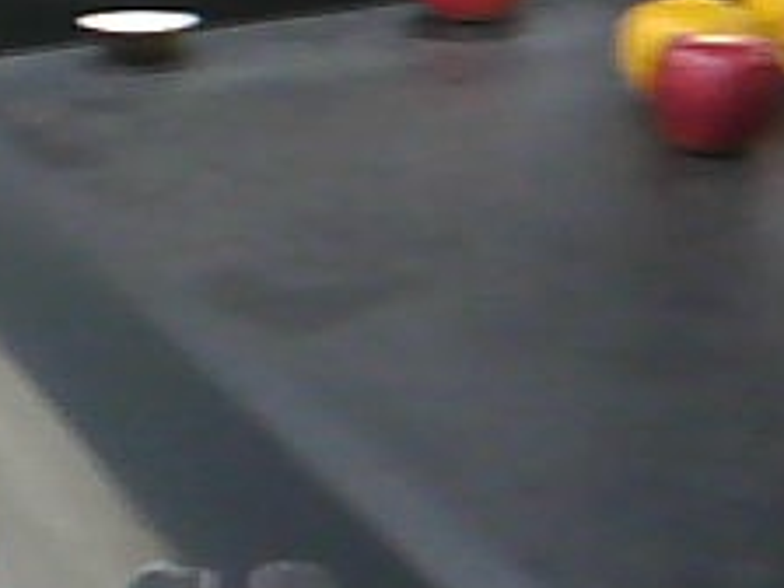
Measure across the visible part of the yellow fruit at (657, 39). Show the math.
True span ≈ 8.2 cm
Edges: (616, 63), (726, 1)
Span in the image = √((726 - 616)² + (63 - 1)²) = 126 px
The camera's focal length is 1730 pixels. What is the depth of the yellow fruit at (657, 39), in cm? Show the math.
Depth = focal length · true span / span in the image = 1730 · 8.2 / 126 = 112.6 cm
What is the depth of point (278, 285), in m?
0.910
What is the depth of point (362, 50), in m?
1.330
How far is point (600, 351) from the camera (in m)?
0.825
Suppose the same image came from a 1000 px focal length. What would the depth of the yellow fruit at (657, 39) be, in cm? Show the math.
Depth = focal length · true span / span in the image = 1000 · 8.2 / 126 = 65.1 cm
